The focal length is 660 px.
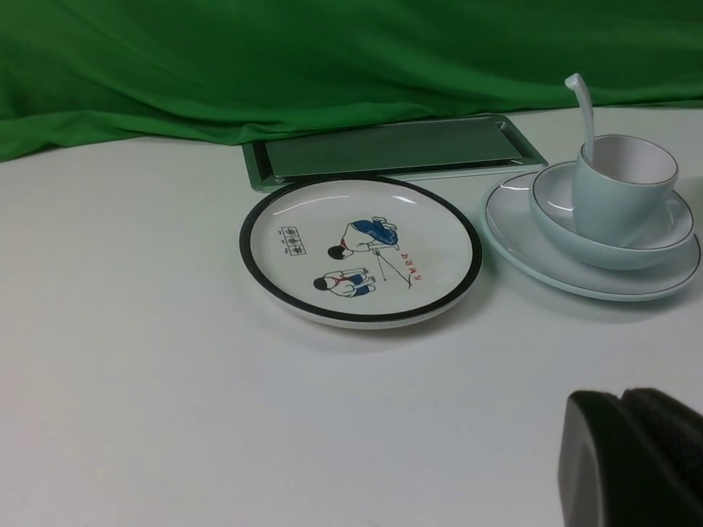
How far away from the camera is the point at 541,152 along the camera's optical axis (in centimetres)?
69.0

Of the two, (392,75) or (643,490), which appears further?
(392,75)

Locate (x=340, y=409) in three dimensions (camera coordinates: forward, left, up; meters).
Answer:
(0.414, 0.007, -0.092)

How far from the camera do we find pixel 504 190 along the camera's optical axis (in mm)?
594

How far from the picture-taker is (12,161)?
616 millimetres

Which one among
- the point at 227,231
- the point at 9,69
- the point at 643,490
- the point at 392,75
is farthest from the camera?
the point at 392,75

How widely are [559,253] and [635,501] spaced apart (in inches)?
18.34

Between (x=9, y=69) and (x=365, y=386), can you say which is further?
(x=9, y=69)

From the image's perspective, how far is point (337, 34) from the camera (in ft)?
2.154

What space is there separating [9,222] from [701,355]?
0.542m

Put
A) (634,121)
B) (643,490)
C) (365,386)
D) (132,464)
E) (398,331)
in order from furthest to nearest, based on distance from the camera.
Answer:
(634,121) → (398,331) → (365,386) → (132,464) → (643,490)

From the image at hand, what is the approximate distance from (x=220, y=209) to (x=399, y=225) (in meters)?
0.156

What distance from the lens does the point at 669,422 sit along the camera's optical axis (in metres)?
0.101

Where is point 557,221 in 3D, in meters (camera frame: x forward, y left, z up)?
(0.547, -0.171, 0.035)

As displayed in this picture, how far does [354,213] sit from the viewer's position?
570 mm

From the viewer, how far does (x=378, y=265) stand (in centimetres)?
51.8

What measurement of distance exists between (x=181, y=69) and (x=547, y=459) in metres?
0.481

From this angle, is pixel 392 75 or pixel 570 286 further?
pixel 392 75

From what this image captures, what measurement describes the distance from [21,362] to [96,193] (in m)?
0.198

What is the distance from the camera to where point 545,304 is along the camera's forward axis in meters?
0.504

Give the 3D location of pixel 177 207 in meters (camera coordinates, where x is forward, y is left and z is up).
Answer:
(0.575, 0.150, 0.048)

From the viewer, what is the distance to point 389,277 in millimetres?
508

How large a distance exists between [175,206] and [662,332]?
40.5cm
